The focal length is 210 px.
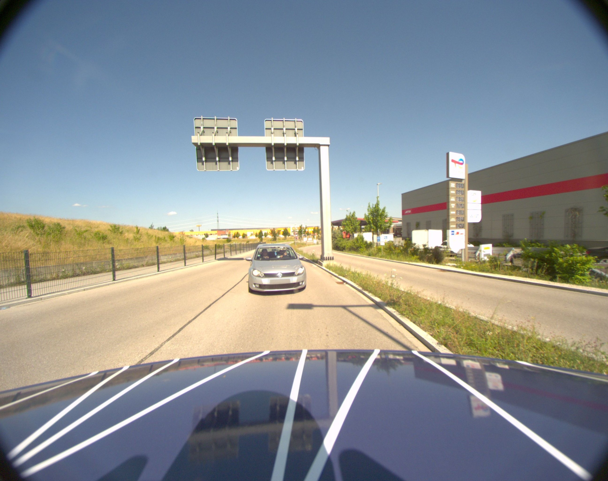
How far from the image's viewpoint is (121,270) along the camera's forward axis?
13871mm

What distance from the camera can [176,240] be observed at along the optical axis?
3644cm

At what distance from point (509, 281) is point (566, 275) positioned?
6.74ft

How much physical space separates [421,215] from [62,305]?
3981 cm

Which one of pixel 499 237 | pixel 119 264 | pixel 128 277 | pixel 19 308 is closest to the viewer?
pixel 19 308

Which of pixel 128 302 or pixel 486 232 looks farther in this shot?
pixel 486 232

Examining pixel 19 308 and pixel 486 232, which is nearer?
pixel 19 308

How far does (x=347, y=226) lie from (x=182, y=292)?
76.0 feet

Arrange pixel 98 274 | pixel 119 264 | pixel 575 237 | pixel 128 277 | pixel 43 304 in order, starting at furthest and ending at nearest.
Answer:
1. pixel 575 237
2. pixel 119 264
3. pixel 98 274
4. pixel 128 277
5. pixel 43 304

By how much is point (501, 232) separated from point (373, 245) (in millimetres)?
13671

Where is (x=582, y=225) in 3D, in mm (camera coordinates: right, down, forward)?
(22525, -1376, 17355)

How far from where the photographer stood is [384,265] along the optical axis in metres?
13.7

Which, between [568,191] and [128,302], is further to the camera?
[568,191]

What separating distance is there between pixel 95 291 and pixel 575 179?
1262 inches

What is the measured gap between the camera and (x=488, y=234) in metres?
24.7

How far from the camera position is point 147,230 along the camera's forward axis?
106ft

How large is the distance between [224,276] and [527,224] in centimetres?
2812

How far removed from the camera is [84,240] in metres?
18.6

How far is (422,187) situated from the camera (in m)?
34.8

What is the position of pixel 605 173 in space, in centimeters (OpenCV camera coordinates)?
(2260, -521, 1609)

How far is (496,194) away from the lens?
935 inches

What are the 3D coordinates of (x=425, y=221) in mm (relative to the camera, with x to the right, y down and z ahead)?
(19498, -3439, 34610)

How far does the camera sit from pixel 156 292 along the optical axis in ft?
24.1
